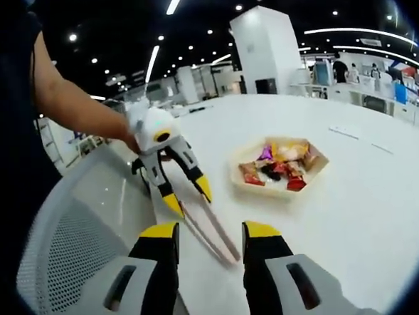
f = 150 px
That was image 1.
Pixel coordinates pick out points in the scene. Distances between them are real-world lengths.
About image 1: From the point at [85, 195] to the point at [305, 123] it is 0.686m.
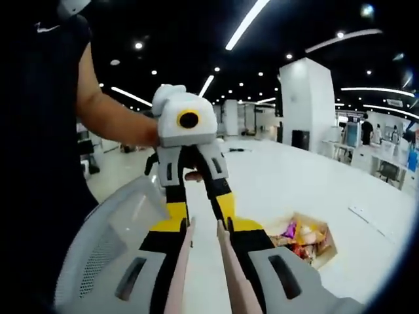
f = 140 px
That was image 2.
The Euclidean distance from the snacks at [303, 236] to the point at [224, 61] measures 3.936m.
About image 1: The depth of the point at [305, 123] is 0.483m.
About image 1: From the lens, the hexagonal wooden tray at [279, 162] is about 0.274m away.
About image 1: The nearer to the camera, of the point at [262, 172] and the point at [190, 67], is the point at [262, 172].
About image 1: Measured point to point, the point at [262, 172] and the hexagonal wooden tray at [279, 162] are 0.040m apart.
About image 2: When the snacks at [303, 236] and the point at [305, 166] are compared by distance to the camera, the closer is the snacks at [303, 236].
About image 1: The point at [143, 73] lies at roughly 4.869m from the camera.
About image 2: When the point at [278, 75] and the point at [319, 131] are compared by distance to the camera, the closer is the point at [319, 131].
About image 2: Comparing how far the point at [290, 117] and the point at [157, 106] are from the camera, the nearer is the point at [157, 106].
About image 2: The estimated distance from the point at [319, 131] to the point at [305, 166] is 2.329m.
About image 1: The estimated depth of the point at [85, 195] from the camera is 0.195m.
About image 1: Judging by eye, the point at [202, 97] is 5.634m from the camera.
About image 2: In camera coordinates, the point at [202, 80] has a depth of 4.491m.
